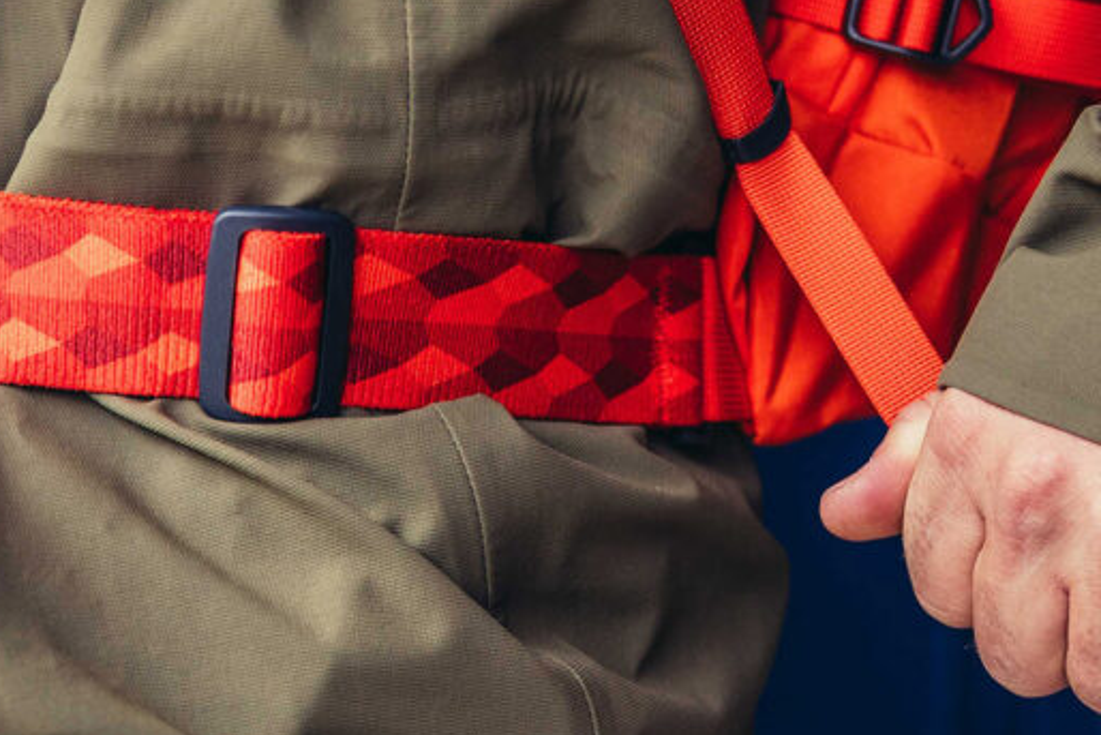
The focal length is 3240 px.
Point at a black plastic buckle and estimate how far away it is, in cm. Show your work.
Pixel: (230, 294)
Endpoints: (249, 418), (294, 211)
Span in the image = sqrt((294 - 249)^2 + (418 - 211)^2) = 212 px
Real span: about 5.6 cm
Depth = focal length * real span / span in the image = 3240 * 5.6 / 212 = 85.6 cm
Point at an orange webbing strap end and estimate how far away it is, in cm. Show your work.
Pixel: (840, 277)
Endpoints: (765, 155), (915, 397)
Span in the image = sqrt((915 - 765)^2 + (397 - 155)^2) = 285 px
Real span: about 8.1 cm
Depth = focal length * real span / span in the image = 3240 * 8.1 / 285 = 92.1 cm
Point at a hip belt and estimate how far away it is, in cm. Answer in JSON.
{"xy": [127, 292], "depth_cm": 85.5}
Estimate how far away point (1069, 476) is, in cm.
84.3
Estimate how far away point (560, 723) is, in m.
0.867
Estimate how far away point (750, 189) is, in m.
0.922
